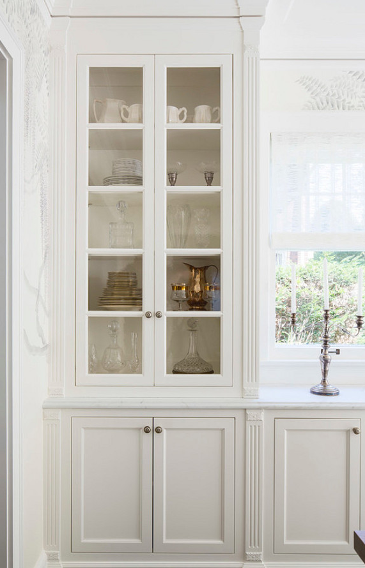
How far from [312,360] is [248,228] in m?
0.97

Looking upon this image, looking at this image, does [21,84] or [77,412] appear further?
[77,412]

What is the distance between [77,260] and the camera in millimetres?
2186

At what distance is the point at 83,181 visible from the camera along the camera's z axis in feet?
7.16

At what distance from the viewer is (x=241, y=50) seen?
217 centimetres

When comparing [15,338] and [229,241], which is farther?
[229,241]

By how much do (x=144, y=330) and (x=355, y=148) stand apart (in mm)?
1554

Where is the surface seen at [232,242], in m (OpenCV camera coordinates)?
(0.23, -0.18, 2.19)

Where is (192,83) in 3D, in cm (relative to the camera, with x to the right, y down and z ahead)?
(5, -90, 220)

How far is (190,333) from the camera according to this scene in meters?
2.21

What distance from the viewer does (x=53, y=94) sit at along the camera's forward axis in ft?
7.06

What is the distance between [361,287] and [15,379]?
5.58 ft

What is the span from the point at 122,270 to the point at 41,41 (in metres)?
1.02

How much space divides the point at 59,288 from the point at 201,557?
1350 mm

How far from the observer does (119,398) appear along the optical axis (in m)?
2.19

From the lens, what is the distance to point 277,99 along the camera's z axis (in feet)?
8.82

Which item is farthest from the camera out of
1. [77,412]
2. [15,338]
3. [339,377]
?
[339,377]

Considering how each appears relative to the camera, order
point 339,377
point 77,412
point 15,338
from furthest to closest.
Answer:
point 339,377 > point 77,412 > point 15,338

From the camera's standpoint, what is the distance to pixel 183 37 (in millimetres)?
2168

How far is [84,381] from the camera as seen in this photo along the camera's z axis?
220 centimetres

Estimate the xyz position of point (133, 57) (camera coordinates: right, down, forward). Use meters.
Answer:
(-0.22, -1.01, 2.17)

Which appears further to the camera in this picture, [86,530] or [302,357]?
[302,357]

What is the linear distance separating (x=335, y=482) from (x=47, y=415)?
1313 millimetres
